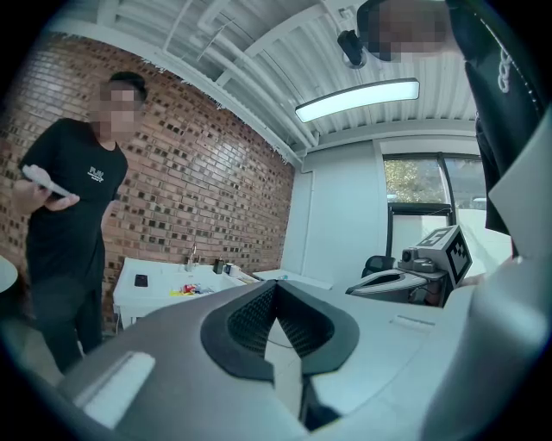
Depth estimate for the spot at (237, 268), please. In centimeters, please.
117.8 centimeters
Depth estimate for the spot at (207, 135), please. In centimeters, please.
103.2 centimeters
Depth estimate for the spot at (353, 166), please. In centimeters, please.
160.6 centimeters
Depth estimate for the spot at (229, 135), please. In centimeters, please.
121.9 centimeters
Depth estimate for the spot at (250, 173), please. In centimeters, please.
148.3 centimeters
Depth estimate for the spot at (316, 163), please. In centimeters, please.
200.2 centimeters
